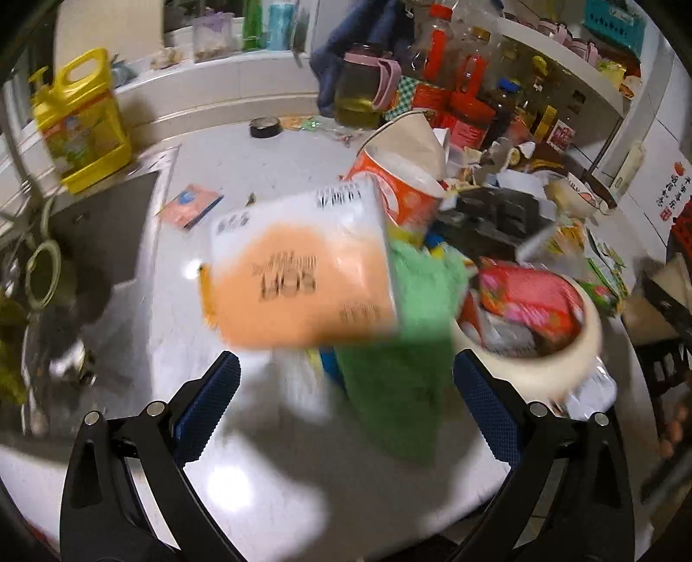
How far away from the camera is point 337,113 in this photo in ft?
1.272

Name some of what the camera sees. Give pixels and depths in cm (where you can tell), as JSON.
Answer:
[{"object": "sink", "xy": [100, 241]}, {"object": "orange noodle cup", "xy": [402, 194], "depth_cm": 17.9}, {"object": "green cloth", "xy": [402, 346], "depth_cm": 17.1}, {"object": "white tabletop", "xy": [302, 475], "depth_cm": 13.5}, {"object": "yellow detergent jug", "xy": [78, 121]}, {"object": "cream bowl", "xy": [580, 359]}]

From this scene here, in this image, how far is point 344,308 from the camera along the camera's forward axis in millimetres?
133

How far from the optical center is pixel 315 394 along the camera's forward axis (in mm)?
165

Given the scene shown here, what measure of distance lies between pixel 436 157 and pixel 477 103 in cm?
21.5

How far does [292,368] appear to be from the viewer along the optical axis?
174mm

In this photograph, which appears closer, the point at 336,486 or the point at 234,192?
the point at 336,486

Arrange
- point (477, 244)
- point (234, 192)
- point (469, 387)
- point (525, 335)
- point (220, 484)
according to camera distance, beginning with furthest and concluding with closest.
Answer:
point (234, 192) → point (477, 244) → point (525, 335) → point (220, 484) → point (469, 387)

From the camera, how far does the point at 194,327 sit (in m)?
0.178

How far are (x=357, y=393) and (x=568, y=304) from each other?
0.560 feet

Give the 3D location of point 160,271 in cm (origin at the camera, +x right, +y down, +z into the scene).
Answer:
(-17.2, -0.9, 20.0)

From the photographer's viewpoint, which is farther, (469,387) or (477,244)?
(477,244)

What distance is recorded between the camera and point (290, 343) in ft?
0.459

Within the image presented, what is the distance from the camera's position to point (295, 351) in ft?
0.593

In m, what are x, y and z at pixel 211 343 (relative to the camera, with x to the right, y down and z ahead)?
(-0.100, 0.045, 0.174)

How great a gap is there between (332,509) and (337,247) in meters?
0.163

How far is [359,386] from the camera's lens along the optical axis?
0.160 m

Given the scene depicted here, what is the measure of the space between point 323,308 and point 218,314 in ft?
0.224
